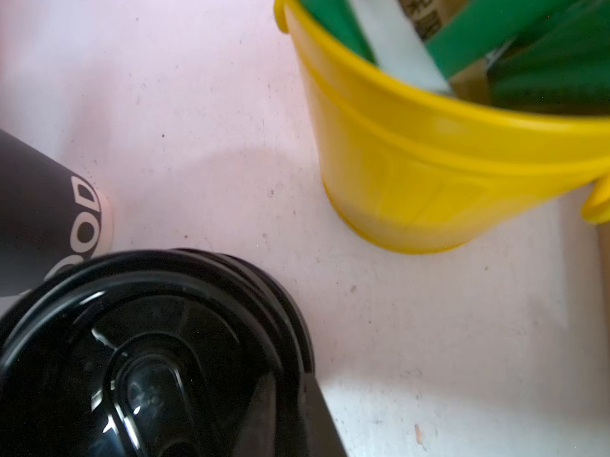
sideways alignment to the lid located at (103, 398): left 6.2 centimetres
